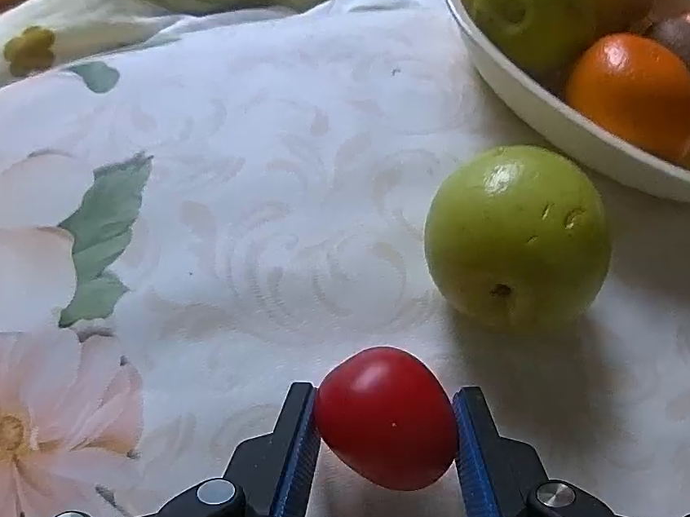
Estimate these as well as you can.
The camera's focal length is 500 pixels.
Suppose the green apple was accidentally set down in the small red tomato seen at (388, 416)'s spot. To return it, should it go right or left in this view?
(A) left
(B) right

(B) right

When a scanner sweeps this picture from top to bottom, does it reach the small red tomato seen at (388, 416) earlier than the green apple?
(A) yes
(B) no

(B) no

If y counts upward from the bottom of the image, does min(y of the small red tomato seen at (388, 416), y of the green apple) equal the y of the small red tomato seen at (388, 416)?
(A) no
(B) yes

(B) yes

To have a horizontal scan of the image reach the green apple only after the small red tomato seen at (388, 416), should it begin at the left or right edge?
(A) left
(B) right

(A) left

